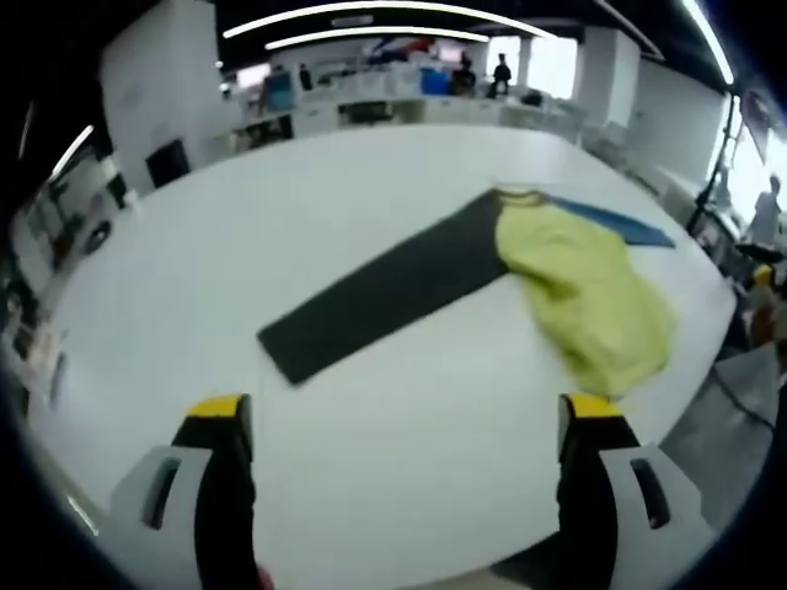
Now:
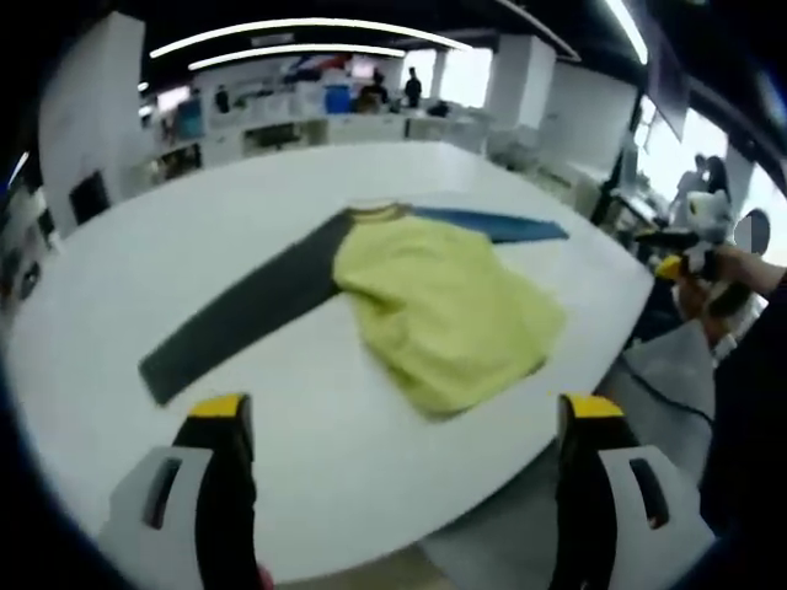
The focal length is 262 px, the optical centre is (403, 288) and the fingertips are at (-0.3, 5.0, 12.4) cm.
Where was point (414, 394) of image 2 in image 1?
[585, 378]
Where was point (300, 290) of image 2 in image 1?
[465, 267]
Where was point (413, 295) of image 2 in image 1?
[582, 284]
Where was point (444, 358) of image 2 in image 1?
[605, 348]
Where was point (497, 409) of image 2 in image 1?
[638, 401]
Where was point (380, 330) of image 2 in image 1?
[556, 314]
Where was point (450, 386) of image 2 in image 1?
[611, 375]
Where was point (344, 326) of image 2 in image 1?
[517, 307]
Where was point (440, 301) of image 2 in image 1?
[596, 293]
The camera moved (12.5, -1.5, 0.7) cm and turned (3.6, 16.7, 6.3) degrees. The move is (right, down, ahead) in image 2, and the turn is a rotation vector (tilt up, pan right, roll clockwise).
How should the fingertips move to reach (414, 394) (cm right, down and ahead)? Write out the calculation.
Same point in image 1: (585, 378)
Lens distortion: too large to triangulate
Depth by eye ≈ 26.0 cm
Right of the camera ≈ 1.2 cm
Down from the camera ≈ 11.2 cm
Offset = (right, down, depth) - fingertips = (1.2, 11.2, 26.0) - (-0.3, 5.0, 12.4) = (1.5, 6.2, 13.6) cm
Between the fingers? no
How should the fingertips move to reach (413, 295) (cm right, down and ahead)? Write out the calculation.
Same point in image 1: (582, 284)
Lens distortion: too large to triangulate
Depth by eye ≈ 36.2 cm
Right of the camera = (x - centre x) * depth / focal length = (413 - 403) * 36.2 / 262 = 1.4 cm
Down from the camera = (y - centre y) * depth / focal length = (295 - 288) * 36.2 / 262 = 1.0 cm
Offset = (right, down, depth) - fingertips = (1.4, 1.0, 36.2) - (-0.3, 5.0, 12.4) = (1.7, -4.0, 23.8) cm
Between the fingers? no
